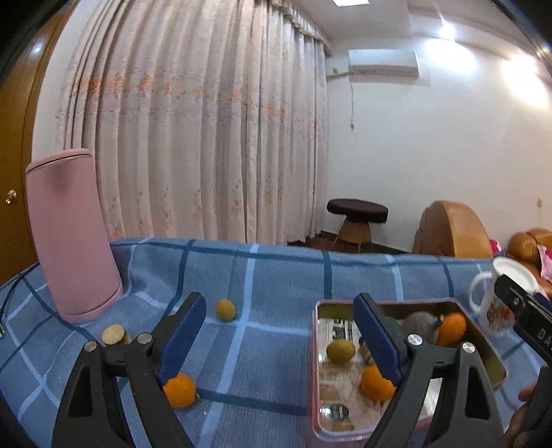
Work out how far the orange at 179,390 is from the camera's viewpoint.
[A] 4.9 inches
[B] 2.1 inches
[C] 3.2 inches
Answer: A
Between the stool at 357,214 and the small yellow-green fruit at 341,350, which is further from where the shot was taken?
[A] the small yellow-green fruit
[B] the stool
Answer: B
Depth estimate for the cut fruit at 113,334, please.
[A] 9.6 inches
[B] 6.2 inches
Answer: B
